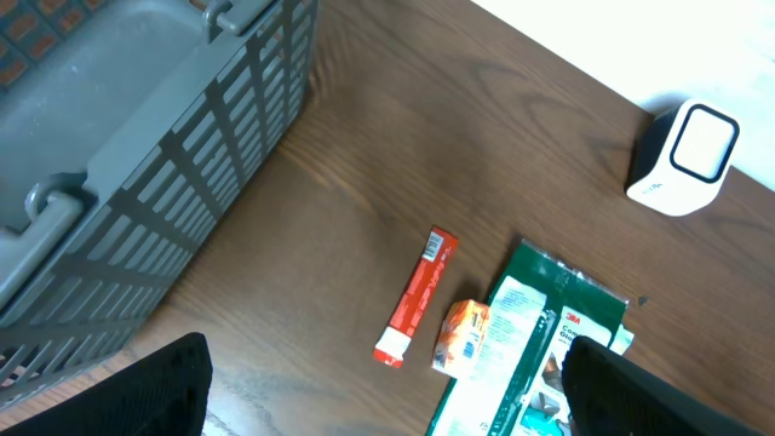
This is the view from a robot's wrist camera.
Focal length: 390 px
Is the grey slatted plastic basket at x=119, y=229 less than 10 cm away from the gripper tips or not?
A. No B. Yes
A
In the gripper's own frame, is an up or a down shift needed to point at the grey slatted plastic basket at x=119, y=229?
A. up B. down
B
